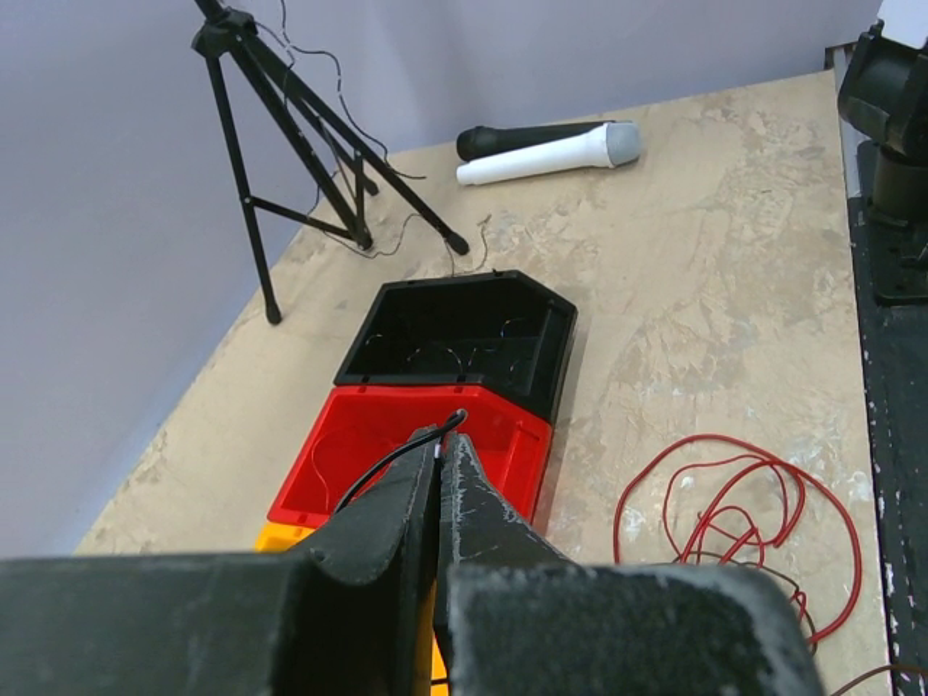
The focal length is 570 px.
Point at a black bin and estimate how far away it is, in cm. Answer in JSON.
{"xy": [495, 329], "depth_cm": 53.4}
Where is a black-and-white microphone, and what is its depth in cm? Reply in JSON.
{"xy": [614, 144], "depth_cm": 62.7}
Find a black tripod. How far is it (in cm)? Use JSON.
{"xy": [229, 29], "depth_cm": 51.9}
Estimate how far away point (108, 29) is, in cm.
65.6
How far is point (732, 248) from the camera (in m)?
0.509
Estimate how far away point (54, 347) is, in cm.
60.5
